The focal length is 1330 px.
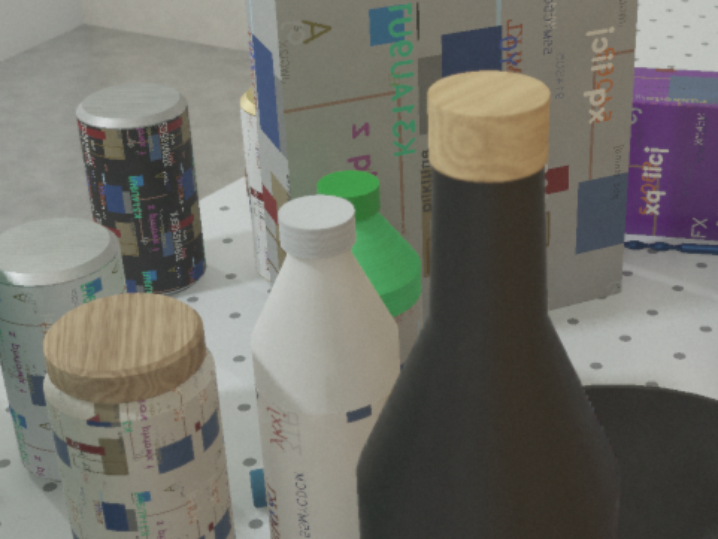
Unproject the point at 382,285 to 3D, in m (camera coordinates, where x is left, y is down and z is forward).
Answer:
(-0.011, 0.008, 0.640)

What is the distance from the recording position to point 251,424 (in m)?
0.727

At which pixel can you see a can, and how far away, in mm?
(145,182), 810 mm

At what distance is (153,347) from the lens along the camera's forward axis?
1.679 ft

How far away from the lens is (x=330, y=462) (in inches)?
21.61

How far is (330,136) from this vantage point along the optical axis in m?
0.708

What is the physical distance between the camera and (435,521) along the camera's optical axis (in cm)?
35.2

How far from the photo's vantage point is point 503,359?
343 millimetres

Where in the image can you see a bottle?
(320, 405)

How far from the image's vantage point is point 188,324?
1.722 feet

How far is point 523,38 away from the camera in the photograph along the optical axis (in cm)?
72.3
